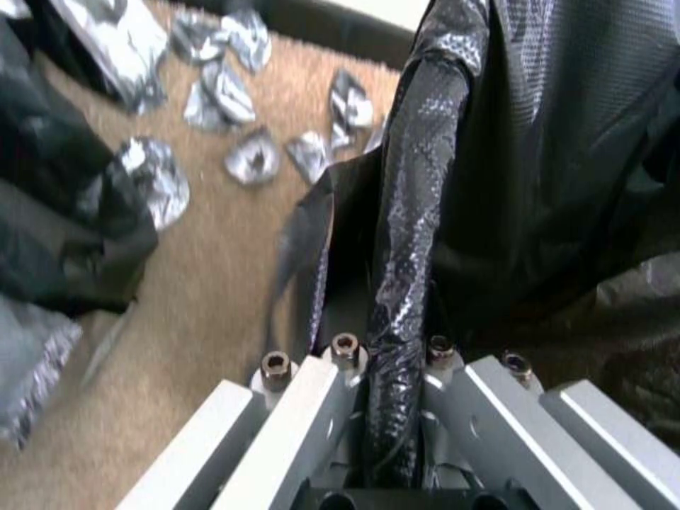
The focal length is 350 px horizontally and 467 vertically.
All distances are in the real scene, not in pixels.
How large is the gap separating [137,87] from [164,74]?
1.89 inches

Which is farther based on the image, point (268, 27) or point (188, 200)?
point (268, 27)

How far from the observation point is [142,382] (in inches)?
11.78

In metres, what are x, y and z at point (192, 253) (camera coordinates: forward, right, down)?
(0.338, -0.147, -0.002)

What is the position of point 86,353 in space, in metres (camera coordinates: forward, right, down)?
(0.287, -0.215, 0.061)

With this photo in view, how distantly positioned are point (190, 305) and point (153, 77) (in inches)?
6.86

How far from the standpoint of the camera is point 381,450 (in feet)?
0.31

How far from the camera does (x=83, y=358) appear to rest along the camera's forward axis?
0.939 feet

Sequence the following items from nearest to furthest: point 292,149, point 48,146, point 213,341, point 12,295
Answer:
point 12,295 < point 48,146 < point 213,341 < point 292,149

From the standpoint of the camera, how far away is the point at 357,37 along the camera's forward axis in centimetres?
45.1

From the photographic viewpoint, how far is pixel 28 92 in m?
0.24

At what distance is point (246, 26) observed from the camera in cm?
41.1

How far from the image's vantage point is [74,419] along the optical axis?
27.8cm

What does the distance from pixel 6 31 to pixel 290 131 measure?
0.811 ft

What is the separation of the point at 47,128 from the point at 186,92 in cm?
14.8

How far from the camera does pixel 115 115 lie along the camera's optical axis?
1.120 feet

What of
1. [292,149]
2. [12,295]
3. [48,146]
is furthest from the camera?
[292,149]

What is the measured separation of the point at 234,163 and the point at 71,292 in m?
0.19

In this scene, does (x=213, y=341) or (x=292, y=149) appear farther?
(x=292, y=149)

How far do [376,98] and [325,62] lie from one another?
3.02 inches

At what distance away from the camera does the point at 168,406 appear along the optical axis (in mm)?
301

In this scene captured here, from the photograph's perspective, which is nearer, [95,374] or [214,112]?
[95,374]

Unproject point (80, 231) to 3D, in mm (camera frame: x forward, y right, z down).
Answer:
(234, -179, -13)
